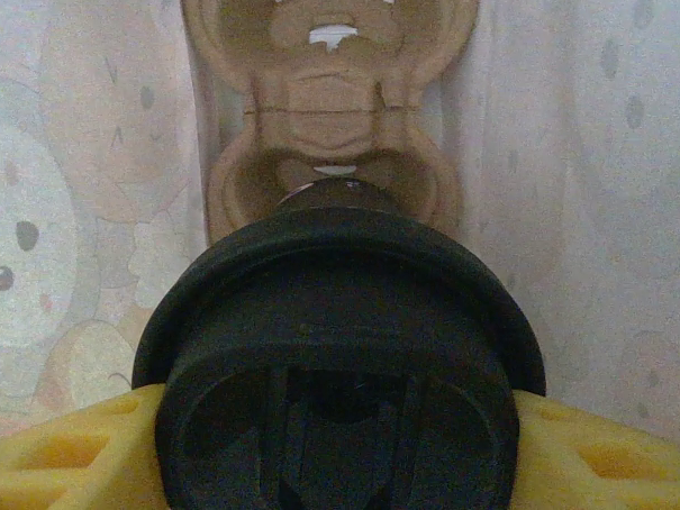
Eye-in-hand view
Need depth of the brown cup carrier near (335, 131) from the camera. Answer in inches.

7.2 in.

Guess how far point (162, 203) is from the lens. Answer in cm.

15.1 cm.

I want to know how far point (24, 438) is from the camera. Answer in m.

0.069 m.

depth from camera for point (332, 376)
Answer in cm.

7.5 cm.

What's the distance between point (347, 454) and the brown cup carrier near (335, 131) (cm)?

13.7 cm.

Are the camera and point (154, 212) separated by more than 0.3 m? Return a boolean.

False

